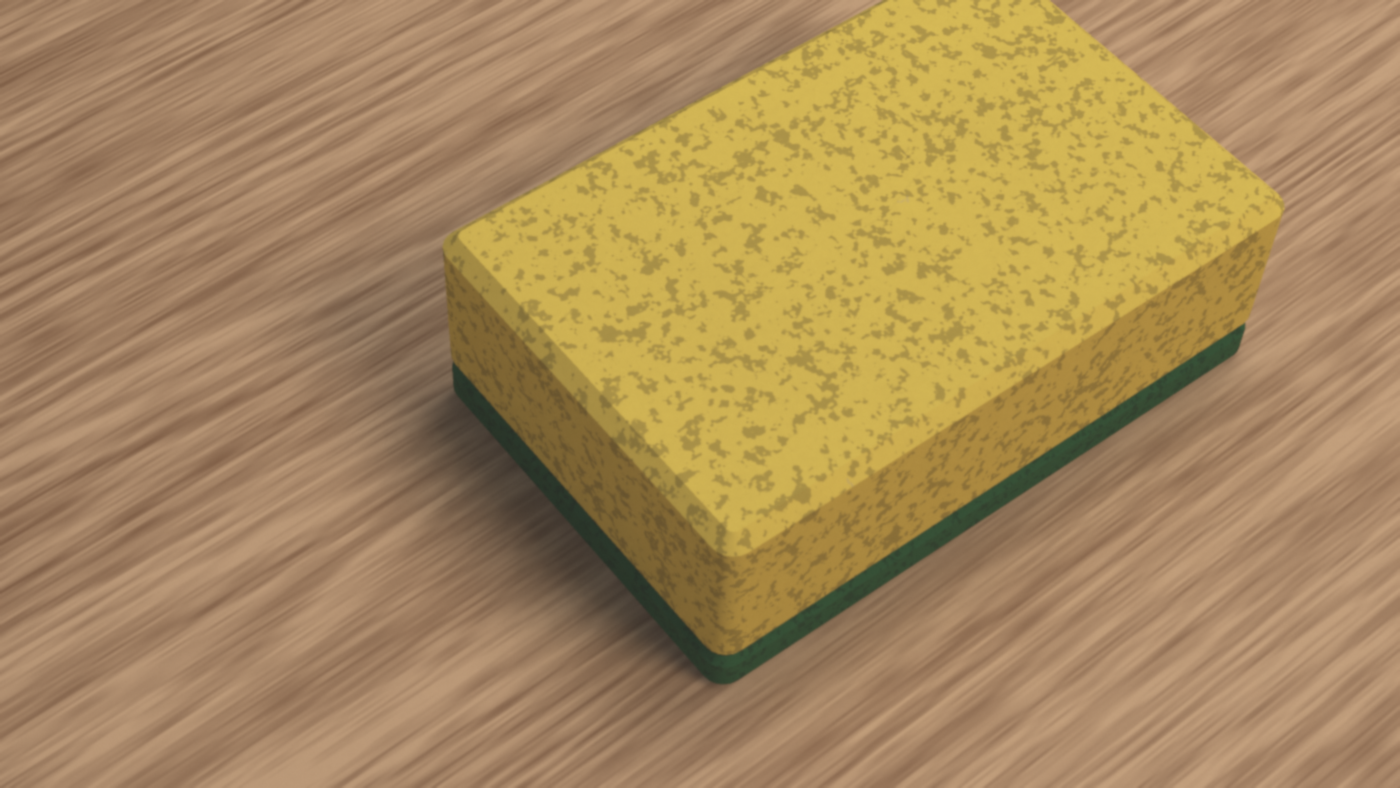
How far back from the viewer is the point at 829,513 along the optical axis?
0.956 ft

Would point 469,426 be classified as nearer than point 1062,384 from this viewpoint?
No

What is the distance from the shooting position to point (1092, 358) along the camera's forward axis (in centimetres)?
31.0

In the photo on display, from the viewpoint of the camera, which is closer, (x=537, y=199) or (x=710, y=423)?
(x=710, y=423)

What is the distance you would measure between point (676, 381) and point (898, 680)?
0.047 m

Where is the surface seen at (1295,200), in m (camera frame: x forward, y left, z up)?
(0.359, -0.085, 0.028)

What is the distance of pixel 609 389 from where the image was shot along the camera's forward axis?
29.6cm

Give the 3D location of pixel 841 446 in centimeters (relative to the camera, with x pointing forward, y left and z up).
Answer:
(29.2, -1.6, -0.6)

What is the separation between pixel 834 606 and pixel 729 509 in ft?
0.103

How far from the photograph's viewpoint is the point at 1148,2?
383mm

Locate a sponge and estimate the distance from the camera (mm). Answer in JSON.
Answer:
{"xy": [850, 309], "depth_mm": 304}

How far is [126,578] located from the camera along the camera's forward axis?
1.032ft

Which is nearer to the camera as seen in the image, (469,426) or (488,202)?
(469,426)

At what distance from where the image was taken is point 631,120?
0.364 meters

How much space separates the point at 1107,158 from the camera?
32.0 cm

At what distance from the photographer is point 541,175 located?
357 millimetres

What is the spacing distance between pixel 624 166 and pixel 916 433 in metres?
0.053

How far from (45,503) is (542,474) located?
0.064 metres
